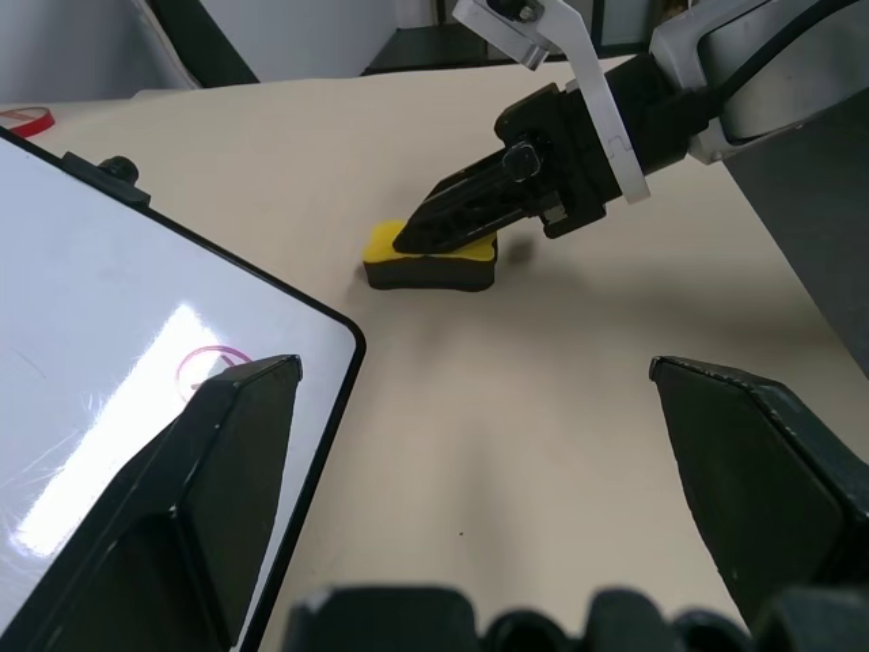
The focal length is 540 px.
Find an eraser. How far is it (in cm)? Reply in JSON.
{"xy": [431, 260], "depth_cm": 28.0}
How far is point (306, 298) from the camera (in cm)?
22.1
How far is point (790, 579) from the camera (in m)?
0.064
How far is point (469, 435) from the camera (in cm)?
22.5
